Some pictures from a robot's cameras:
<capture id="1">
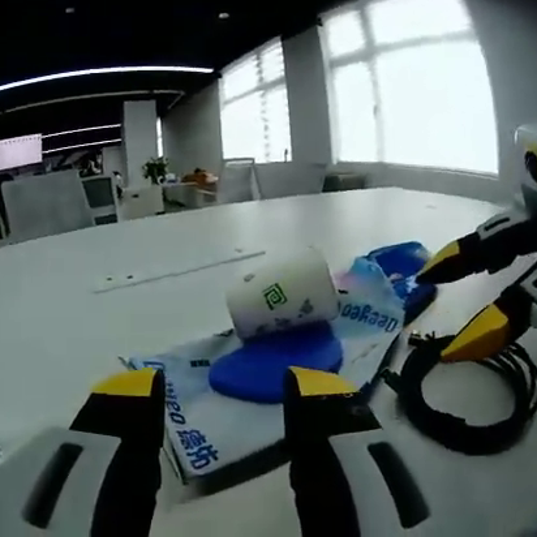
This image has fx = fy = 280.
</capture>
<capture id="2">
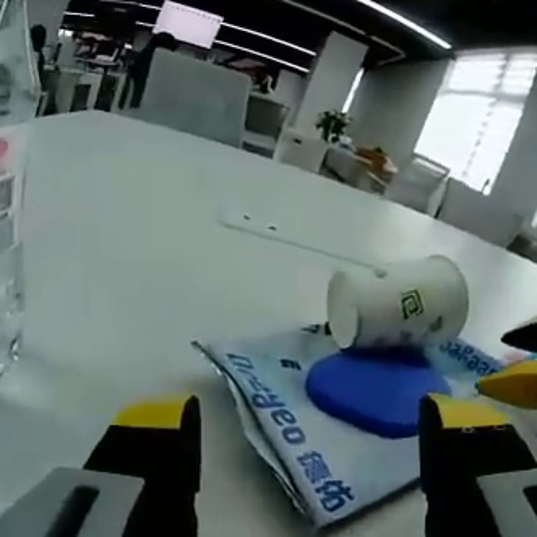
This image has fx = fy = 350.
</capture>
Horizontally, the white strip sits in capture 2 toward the right.
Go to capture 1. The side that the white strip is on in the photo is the left.
